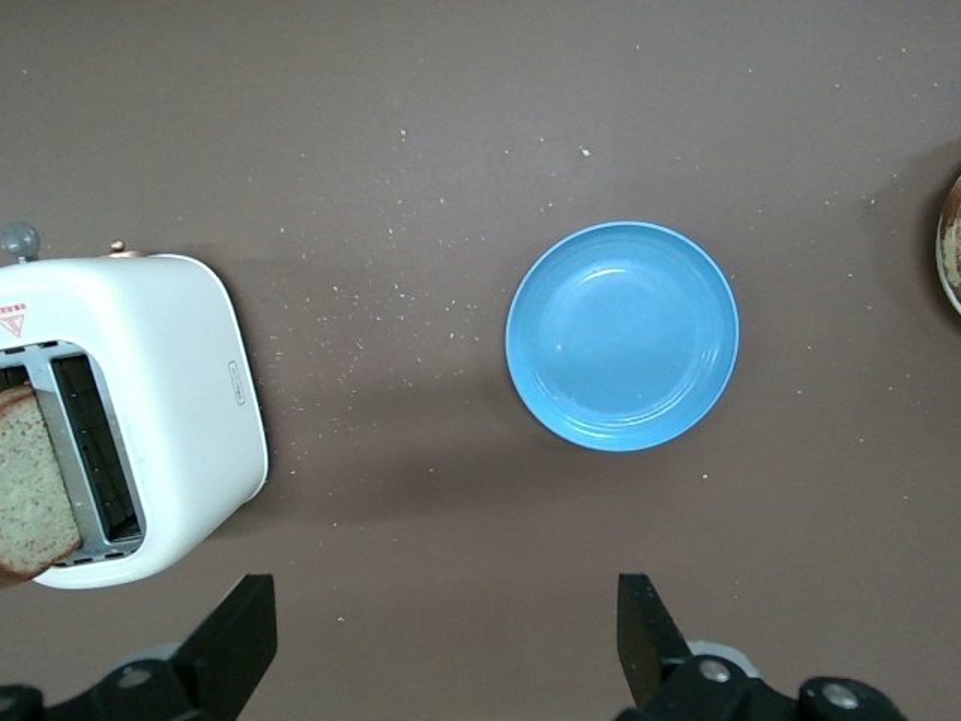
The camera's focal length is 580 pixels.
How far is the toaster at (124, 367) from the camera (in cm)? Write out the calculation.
Physical size ≈ 21.3 cm
Edge pixels: (104, 257), (161, 569)
Size in the image = sqrt((161 - 104)^2 + (569 - 257)^2) = 317 px
Distance = focal length * physical size / size in the image = 580 * 21.3 / 317 = 39.0 cm
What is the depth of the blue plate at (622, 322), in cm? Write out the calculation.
Physical size ≈ 19.7 cm
Edge pixels: (506, 336), (738, 336)
Size in the image = 738 - 506 = 232 px
Distance = focal length * physical size / size in the image = 580 * 19.7 / 232 = 49.2 cm
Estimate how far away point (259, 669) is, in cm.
13.8
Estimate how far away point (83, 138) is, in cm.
49.2
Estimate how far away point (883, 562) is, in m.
0.56
